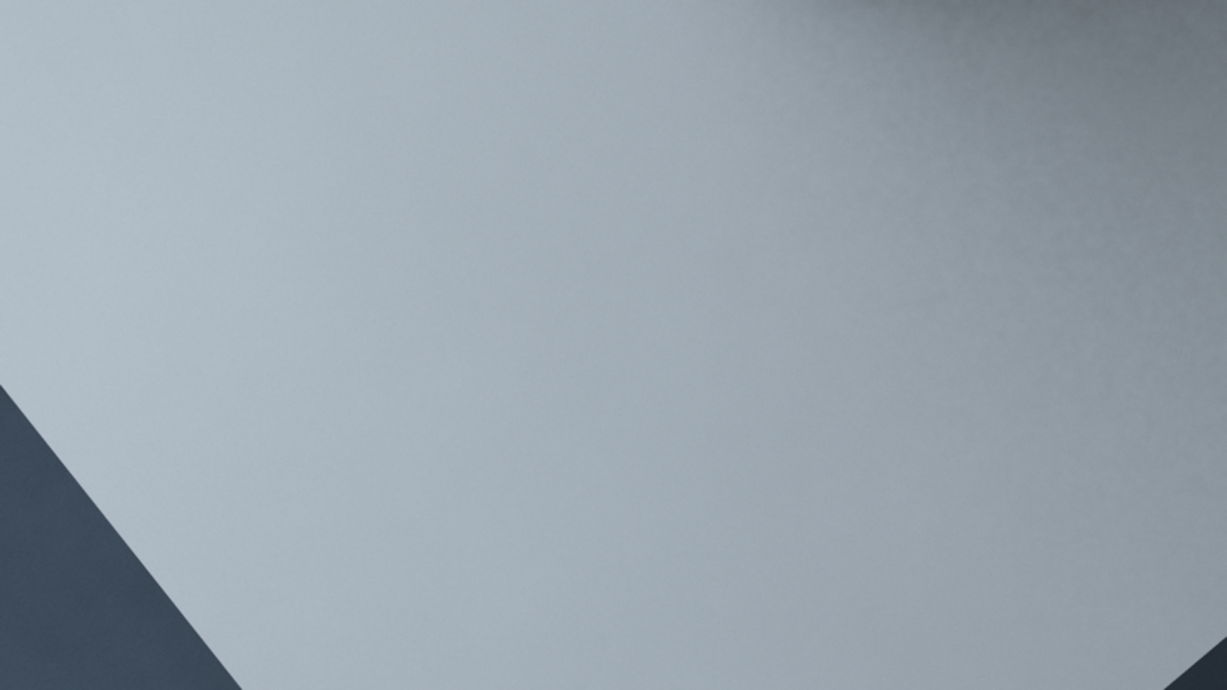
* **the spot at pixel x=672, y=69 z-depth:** 16 inches
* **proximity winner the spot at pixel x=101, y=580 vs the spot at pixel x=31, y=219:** the spot at pixel x=31, y=219
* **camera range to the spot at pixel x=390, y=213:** 16 inches
